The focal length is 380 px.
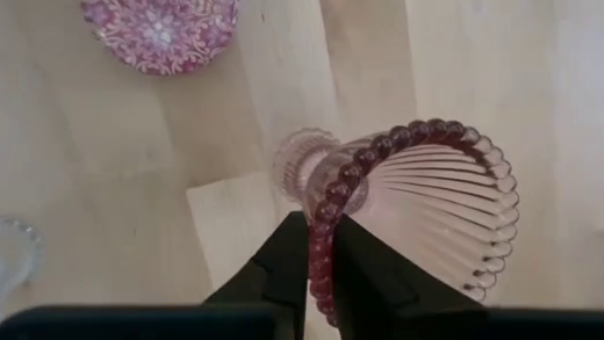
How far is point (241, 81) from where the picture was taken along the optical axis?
19.3cm

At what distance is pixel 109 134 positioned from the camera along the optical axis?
0.606 ft

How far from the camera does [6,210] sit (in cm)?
18.1

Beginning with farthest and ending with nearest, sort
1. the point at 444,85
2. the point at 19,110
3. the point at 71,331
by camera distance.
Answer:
1. the point at 444,85
2. the point at 19,110
3. the point at 71,331

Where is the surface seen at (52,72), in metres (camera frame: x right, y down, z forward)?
(-0.119, -0.047, 0.173)

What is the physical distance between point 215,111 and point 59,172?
84 millimetres

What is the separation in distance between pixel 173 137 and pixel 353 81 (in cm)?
10.1

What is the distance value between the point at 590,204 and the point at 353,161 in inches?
9.95

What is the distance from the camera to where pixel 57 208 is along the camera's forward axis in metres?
0.187

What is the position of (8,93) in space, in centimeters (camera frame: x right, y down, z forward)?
(-13.9, -3.6, 17.0)

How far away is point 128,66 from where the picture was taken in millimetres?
180

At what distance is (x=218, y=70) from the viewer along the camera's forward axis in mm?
190

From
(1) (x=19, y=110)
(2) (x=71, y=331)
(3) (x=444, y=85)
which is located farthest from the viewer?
(3) (x=444, y=85)

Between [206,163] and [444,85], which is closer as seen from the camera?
[206,163]

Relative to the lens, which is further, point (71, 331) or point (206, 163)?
point (206, 163)

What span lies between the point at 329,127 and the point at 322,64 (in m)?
0.034

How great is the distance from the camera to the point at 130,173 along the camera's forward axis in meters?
0.191

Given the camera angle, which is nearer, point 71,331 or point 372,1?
point 71,331

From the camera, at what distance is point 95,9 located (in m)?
0.140

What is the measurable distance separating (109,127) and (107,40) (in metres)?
0.055

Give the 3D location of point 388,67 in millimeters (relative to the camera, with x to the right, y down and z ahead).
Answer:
(47, -56, 210)

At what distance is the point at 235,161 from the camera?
7.96 inches

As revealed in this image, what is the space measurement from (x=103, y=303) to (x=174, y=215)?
64mm
